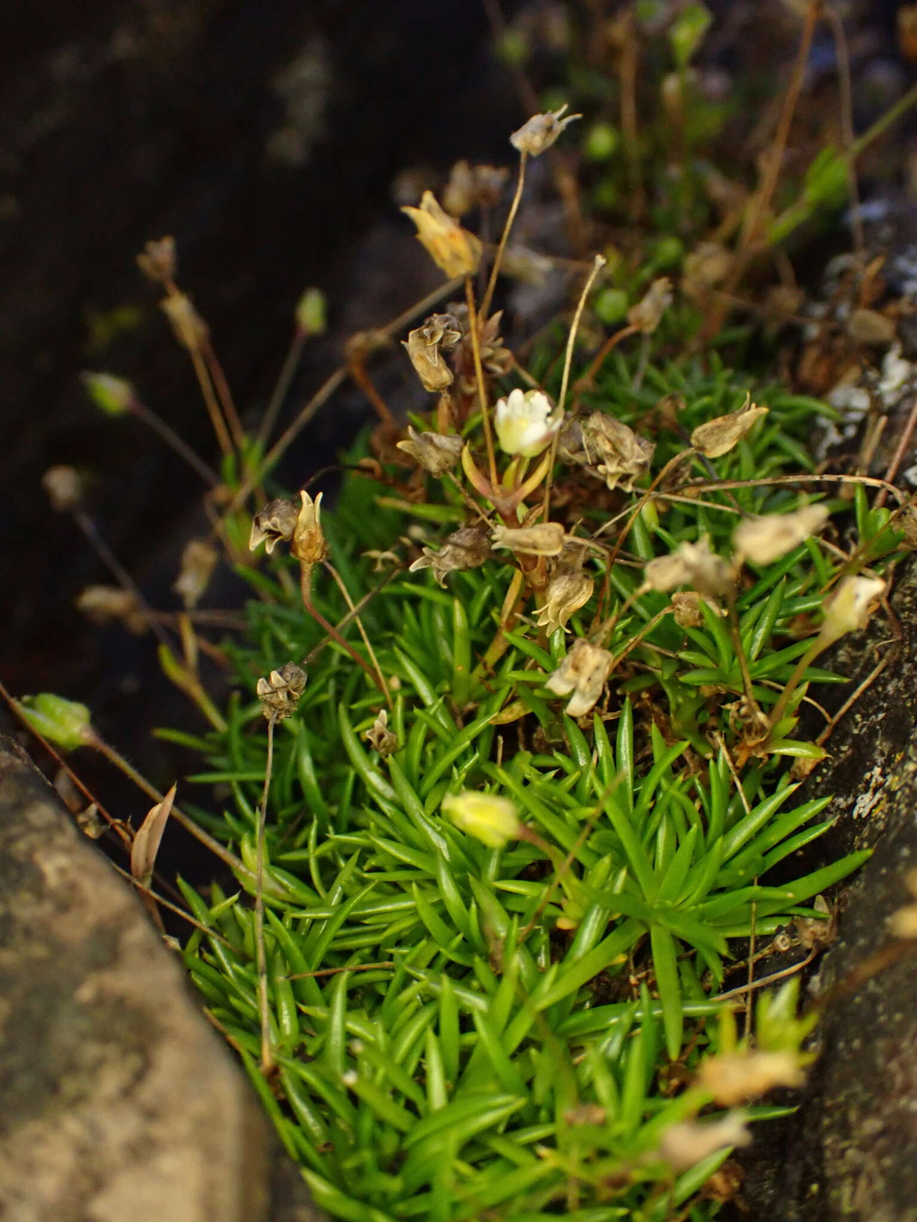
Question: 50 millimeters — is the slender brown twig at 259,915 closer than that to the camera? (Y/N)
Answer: N.

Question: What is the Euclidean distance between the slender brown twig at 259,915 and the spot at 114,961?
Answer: Around 10 millimeters.

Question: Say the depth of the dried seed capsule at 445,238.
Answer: Around 89 millimeters.

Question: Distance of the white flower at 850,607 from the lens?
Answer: Around 73 millimeters.

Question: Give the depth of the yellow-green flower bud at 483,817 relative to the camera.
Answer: Around 70 millimeters.

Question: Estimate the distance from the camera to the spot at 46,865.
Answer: Around 76 millimeters.

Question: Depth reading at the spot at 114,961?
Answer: Around 72 millimeters.

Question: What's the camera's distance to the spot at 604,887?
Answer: Around 84 millimeters.

